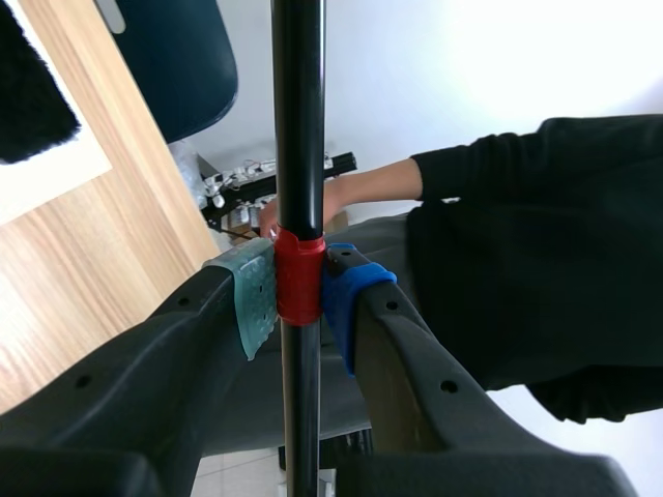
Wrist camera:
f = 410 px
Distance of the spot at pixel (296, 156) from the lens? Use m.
Close to 0.11 m.
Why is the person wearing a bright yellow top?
The top is black, not yellow.
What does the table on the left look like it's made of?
Light wood or a wood-look laminate.
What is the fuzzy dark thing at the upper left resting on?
The fuzzy dark thing is on a white sheet lying on the table.
